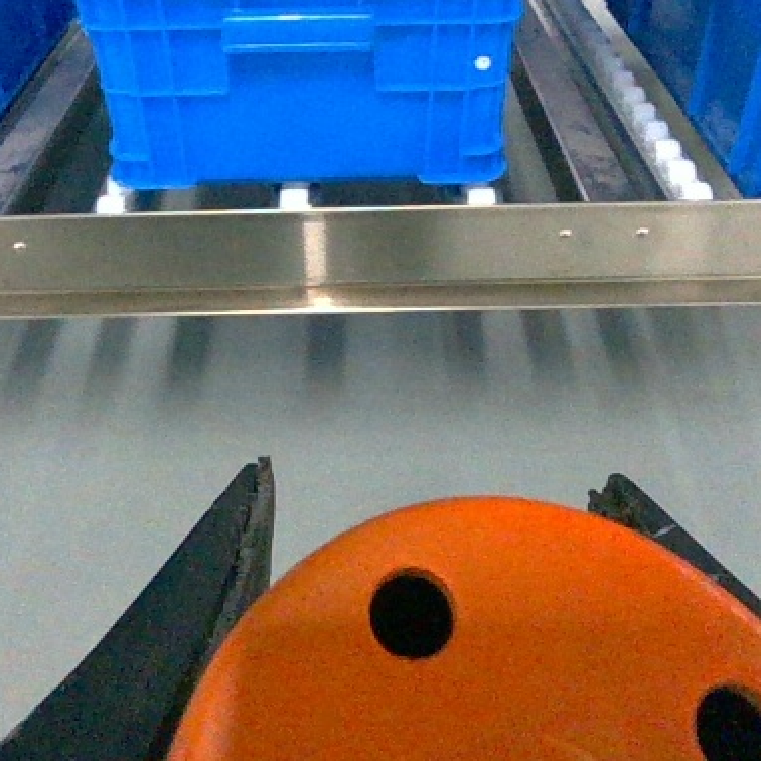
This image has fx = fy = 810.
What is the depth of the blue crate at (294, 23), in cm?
56.6
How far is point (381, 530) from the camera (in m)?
0.073
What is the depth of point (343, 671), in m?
0.064
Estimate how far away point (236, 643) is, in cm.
7.0
